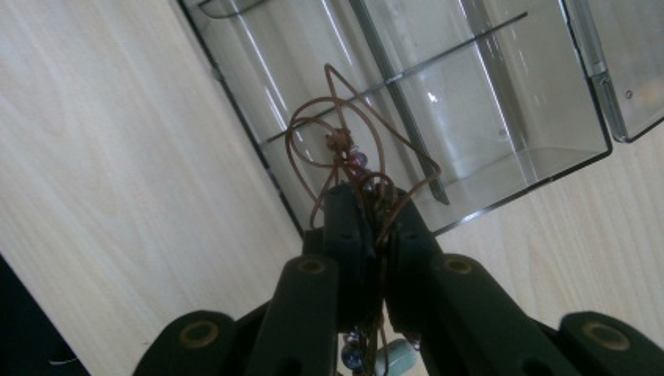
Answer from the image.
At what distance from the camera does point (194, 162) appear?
17.0 cm
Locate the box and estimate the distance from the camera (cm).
(484, 94), 16.8 cm
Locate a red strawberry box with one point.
not visible
